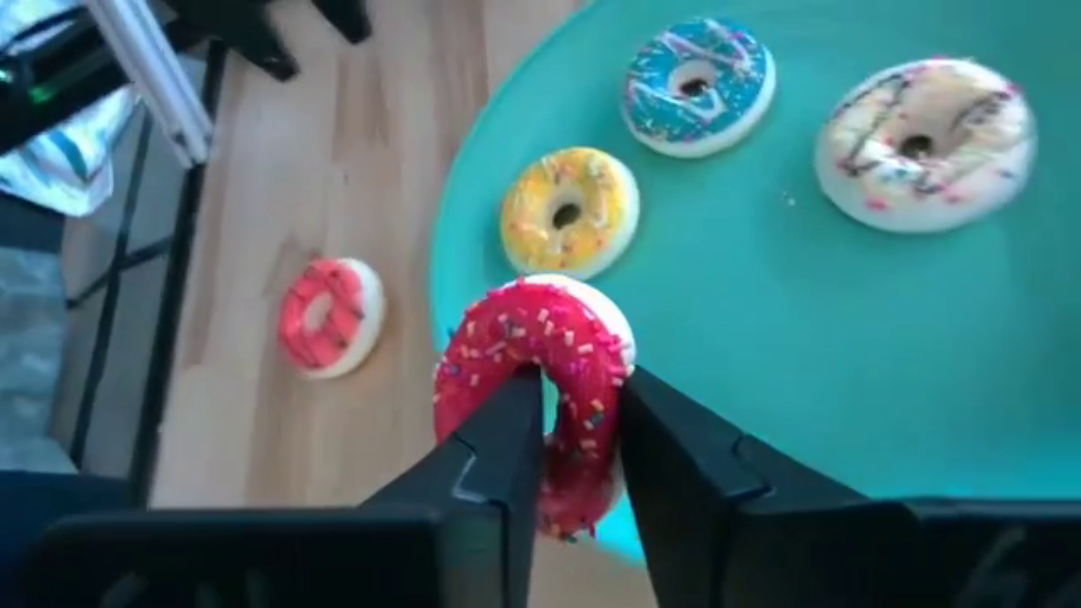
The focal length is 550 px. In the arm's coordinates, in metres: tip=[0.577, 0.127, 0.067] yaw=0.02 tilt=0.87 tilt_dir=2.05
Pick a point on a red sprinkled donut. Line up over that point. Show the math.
Red sprinkled donut: at (539, 392)
Going straight down, the gripper lands at: (591, 398)
Error right in the image ≈ -0.001 m
Error up in the image ≈ -0.003 m
Image right, in the arm's axes = (cos(yaw), sin(yaw)) = (cos(0.02), sin(0.02)) = (1.000, 0.020)
Image up, in the arm's axes = (-sin(yaw), cos(yaw)) = (-0.020, 1.000)
Move = error right × image right + error up × image up = -0.001 × (1.000, 0.020) + (-0.003) × (-0.020, 1.000) = (-0.001, -0.003) m
New position = tip + move = (0.577, 0.127) + (-0.001, -0.003) = (0.576, 0.124) m
Distance to move = √((-0.001)² + (-0.003)²) = 0.003 m
Lined up to begin with (within 0.02 m)? 0.003 < 0.02, so yes
